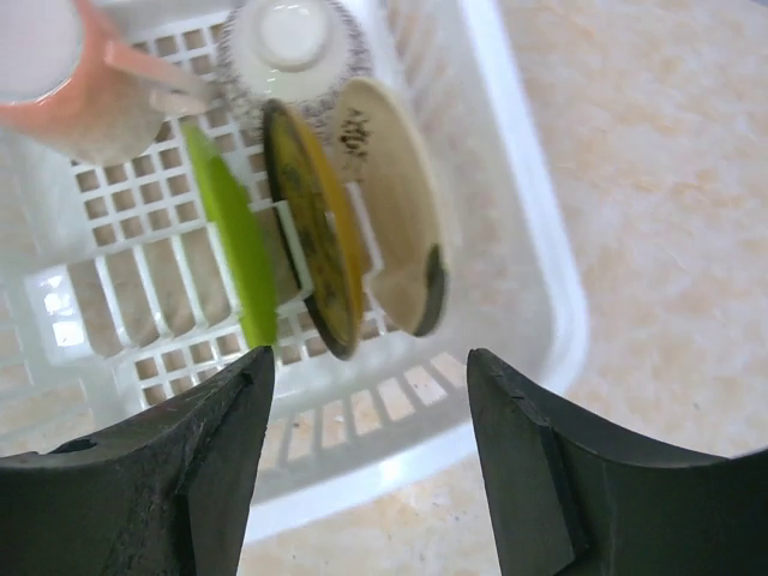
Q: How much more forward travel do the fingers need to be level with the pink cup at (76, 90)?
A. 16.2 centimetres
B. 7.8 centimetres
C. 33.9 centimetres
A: A
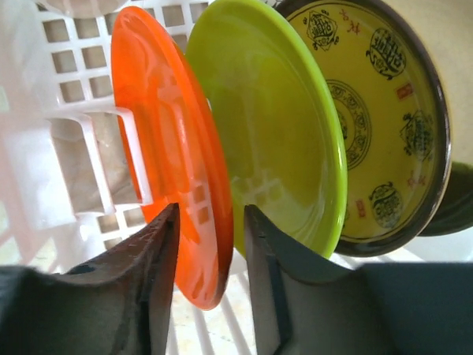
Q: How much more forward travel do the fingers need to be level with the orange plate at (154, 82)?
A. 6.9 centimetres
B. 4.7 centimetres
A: B
